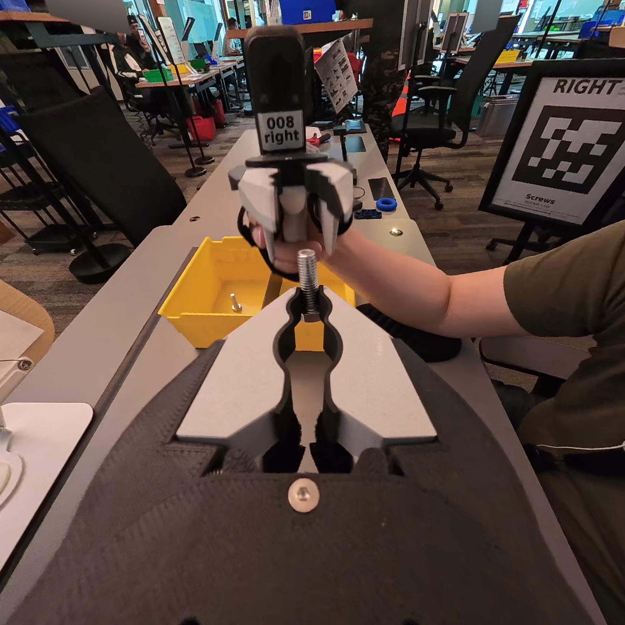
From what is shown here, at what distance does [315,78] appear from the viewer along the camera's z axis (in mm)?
2340

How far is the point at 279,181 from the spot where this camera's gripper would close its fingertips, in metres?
0.096

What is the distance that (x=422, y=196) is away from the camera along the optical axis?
2.360 meters

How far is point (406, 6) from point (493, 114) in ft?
9.501

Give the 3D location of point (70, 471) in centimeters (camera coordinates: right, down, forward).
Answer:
(-31.3, 20.6, 33.9)

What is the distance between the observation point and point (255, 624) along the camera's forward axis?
37 mm

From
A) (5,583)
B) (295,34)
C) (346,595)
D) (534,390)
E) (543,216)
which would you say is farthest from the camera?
(543,216)

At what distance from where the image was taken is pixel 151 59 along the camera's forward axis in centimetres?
342.8

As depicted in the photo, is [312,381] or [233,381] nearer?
[233,381]

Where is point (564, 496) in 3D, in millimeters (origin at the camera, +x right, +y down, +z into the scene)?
(308, 225, 321)

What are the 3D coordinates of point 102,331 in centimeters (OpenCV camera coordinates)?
(-40.3, 3.7, 50.2)

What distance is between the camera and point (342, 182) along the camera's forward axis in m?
0.154

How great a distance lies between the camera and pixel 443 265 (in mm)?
1711

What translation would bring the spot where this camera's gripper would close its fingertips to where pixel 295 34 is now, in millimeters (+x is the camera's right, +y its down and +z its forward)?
(-12, -187, 37)

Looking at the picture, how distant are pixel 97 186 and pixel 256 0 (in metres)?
5.188

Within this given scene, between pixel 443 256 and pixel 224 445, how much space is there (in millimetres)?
1978

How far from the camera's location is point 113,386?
1.378 ft

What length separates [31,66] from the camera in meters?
2.115

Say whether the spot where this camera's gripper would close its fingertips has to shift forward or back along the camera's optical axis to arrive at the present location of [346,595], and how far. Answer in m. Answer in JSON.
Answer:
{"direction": "back", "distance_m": 0.114}

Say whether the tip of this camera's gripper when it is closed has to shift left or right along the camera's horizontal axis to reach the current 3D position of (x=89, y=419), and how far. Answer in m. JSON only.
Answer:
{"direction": "left", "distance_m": 0.321}

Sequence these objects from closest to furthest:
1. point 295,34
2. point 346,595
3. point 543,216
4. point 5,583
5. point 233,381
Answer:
1. point 346,595
2. point 233,381
3. point 295,34
4. point 5,583
5. point 543,216

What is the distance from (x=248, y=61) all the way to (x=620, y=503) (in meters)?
0.535

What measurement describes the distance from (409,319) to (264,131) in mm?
319

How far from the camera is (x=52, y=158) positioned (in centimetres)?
67.5

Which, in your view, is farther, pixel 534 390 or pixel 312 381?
pixel 534 390

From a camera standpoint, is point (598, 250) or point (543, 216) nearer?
point (598, 250)

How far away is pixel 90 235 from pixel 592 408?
9.679 feet
